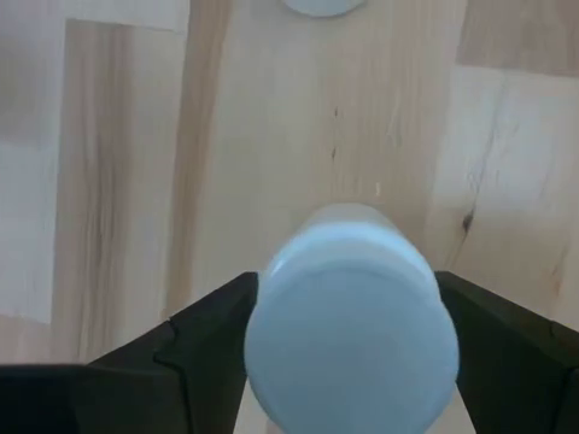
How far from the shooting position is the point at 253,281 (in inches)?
3.94

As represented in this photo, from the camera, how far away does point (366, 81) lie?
4.93 inches

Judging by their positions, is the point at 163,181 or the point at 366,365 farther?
the point at 163,181

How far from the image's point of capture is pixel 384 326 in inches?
2.41

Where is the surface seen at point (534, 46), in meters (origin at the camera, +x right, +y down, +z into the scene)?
(0.076, -0.053, 0.116)

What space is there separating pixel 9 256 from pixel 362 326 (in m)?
0.148

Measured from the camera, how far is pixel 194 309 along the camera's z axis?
0.262 ft

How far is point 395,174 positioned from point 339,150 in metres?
0.020

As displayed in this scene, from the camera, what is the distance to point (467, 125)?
12.2 cm

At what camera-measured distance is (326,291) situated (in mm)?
62

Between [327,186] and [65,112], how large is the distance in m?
0.097

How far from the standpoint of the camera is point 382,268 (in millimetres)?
61

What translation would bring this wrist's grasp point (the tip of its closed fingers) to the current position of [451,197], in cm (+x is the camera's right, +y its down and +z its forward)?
(3.7, -2.6, 1.7)

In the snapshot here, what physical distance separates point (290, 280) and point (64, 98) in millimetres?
123

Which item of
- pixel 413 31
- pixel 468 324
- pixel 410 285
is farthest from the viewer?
pixel 413 31

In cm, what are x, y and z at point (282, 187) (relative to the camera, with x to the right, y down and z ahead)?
(-0.2, -1.0, 13.3)

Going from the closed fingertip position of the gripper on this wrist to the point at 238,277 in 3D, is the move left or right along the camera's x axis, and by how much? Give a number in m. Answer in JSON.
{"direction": "left", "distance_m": 0.029}

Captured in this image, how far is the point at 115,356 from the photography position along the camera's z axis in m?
0.062

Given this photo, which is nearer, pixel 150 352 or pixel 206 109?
pixel 150 352

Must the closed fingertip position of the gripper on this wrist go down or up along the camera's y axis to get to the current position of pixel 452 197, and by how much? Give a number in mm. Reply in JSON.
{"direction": "up", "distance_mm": 26}

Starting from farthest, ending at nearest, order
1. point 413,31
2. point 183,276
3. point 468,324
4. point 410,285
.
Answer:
point 183,276 → point 413,31 → point 468,324 → point 410,285

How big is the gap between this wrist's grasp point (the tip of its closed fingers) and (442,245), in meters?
0.040

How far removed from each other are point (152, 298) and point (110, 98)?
0.238ft

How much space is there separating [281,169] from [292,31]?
0.045 meters

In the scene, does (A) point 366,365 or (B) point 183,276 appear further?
(B) point 183,276

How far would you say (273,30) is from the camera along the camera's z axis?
128 mm

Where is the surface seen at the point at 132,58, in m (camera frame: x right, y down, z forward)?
(-0.054, -0.054, 0.136)
